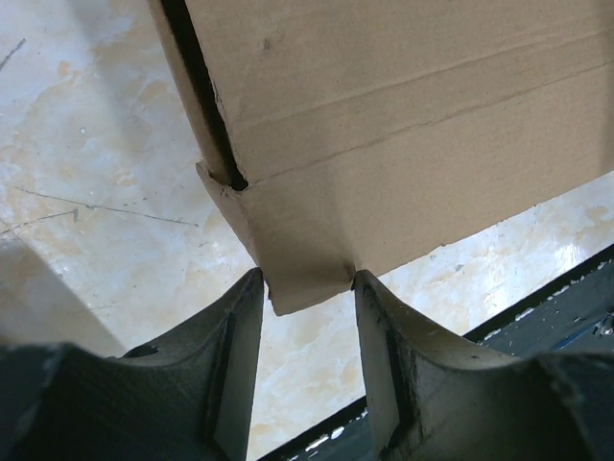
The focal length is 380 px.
- Can you tell if the spot at (556, 208) is more than 13 cm away from the camera? True or false?
- True.
- Can you tell if the spot at (598, 333) is more than 19 cm away from the camera? True or false?
- True.
- Can you tell if the spot at (436, 262) is more than 20 cm away from the camera? True or false?
- True.
- Can you tell if the spot at (531, 398) is more than 2 cm away from the camera? True or false?
- True.
- Can you tell if the spot at (147, 230) is more than 30 cm away from the camera? True or false?
- False.
- Can you tell if the spot at (505, 316) is more than 10 cm away from the camera? True or false?
- True.
